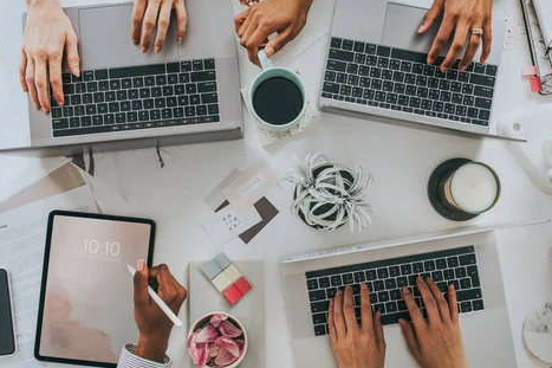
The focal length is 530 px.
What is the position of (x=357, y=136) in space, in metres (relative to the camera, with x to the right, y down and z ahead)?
(0.16, -0.10, 1.08)

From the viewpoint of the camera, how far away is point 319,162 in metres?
0.98

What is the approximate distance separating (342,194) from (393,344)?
35cm

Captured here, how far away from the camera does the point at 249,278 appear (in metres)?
1.05

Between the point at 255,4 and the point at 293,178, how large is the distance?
15.9 inches

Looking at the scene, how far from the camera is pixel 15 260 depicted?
105 cm

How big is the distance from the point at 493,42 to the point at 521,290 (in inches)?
19.4

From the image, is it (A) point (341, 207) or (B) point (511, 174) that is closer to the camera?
(A) point (341, 207)

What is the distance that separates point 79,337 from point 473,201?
80cm

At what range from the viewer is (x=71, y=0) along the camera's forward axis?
1073 millimetres

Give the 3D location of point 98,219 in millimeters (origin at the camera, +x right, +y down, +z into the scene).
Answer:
(-354, 71, 1040)

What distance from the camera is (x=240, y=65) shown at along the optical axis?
107 cm

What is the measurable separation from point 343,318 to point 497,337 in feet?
1.02

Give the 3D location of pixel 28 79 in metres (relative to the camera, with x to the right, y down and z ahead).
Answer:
(-0.45, -0.19, 0.96)

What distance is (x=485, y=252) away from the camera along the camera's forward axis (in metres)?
1.04

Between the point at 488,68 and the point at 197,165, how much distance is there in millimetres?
588

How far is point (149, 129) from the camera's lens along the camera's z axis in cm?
95

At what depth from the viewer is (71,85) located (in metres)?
0.96

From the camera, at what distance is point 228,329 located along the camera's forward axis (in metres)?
1.01
